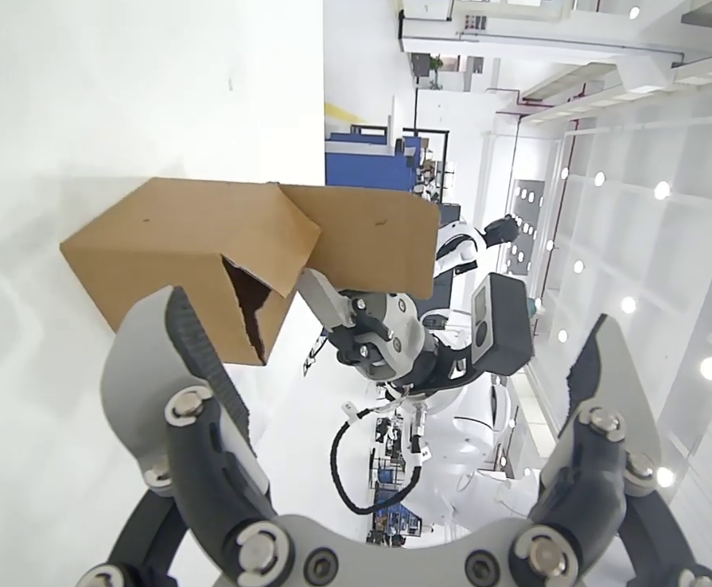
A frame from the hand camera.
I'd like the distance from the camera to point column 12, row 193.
6.5 in
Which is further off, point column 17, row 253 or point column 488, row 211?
point column 488, row 211
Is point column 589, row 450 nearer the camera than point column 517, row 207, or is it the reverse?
point column 589, row 450
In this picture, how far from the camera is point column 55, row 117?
7.1 in
